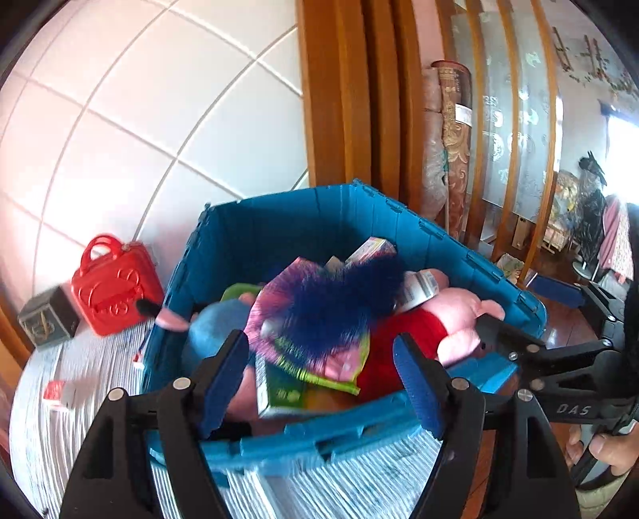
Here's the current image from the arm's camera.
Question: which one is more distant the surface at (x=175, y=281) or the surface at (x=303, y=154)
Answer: I think the surface at (x=303, y=154).

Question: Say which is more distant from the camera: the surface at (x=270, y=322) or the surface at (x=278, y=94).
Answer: The surface at (x=278, y=94) is further.

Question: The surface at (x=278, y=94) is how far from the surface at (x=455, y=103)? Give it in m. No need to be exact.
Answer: That's roughly 0.80 m.

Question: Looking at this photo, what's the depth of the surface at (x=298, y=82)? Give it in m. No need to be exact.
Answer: The camera is 0.67 m from the surface at (x=298, y=82).

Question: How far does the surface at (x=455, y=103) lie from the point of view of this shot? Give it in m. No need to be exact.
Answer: Approximately 0.81 m.

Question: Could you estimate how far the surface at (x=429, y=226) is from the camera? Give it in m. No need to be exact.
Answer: Roughly 0.36 m from the viewpoint.

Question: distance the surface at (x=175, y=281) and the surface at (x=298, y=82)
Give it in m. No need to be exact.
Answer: Around 0.78 m, point to point.

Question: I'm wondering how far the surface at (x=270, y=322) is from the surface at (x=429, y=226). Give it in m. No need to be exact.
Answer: I get 0.29 m.

